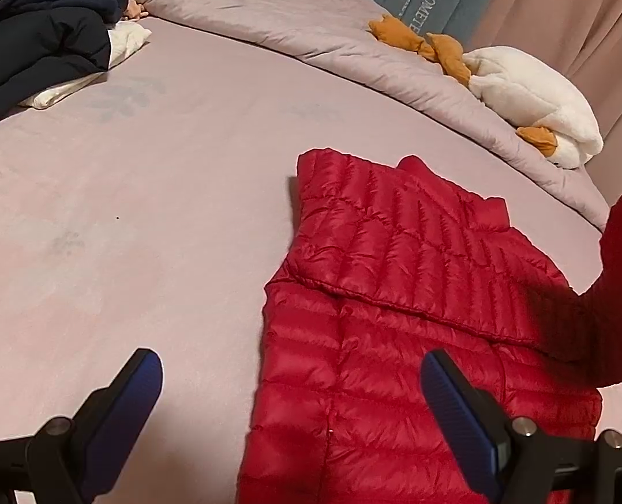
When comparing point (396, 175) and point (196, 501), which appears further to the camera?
point (396, 175)

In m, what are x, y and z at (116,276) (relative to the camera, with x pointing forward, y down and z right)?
(0.247, 0.019, -0.152)

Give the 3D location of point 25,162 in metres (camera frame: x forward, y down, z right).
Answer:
(0.276, -0.097, -0.300)

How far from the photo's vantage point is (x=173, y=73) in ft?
1.57

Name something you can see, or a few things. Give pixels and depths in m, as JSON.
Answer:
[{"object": "pink bed sheet", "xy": [64, 226], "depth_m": 0.254}, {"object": "rumpled grey duvet", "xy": [267, 7], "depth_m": 0.688}]

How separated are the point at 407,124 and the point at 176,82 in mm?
433

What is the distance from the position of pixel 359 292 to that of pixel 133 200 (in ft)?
0.72

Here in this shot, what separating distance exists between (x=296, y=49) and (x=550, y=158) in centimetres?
71.3

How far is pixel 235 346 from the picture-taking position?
250 millimetres

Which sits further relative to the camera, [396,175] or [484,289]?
[396,175]

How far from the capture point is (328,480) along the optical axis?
0.19m

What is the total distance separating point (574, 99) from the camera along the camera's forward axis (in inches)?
27.68

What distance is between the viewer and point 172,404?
20.5 centimetres

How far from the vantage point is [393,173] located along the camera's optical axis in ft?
1.41

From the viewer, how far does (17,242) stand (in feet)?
0.74

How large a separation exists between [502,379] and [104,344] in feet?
1.09

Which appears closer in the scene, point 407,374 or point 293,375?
point 293,375

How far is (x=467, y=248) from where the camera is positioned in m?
0.36
